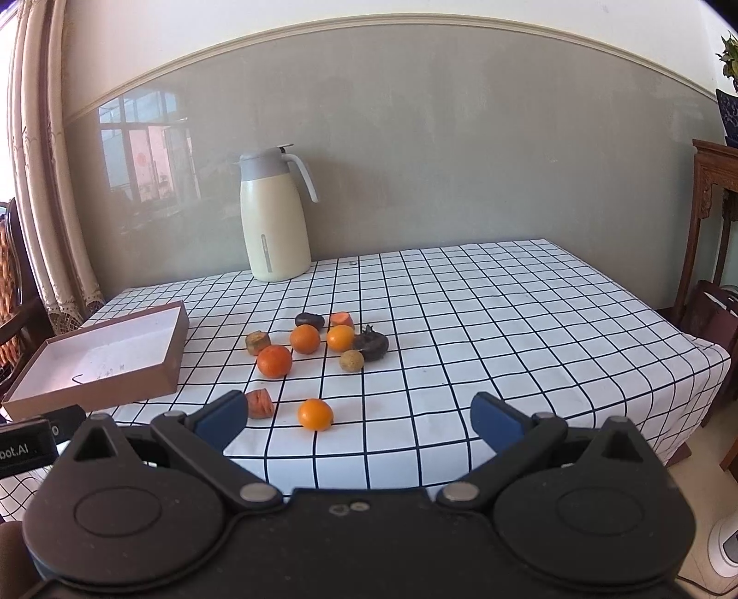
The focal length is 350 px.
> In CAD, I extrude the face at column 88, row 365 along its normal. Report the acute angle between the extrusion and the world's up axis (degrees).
About 1°.
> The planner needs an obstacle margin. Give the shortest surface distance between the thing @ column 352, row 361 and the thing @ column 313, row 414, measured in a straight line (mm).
About 75mm.
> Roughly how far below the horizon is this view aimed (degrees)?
About 25°.
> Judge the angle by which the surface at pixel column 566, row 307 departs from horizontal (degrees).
About 0°.
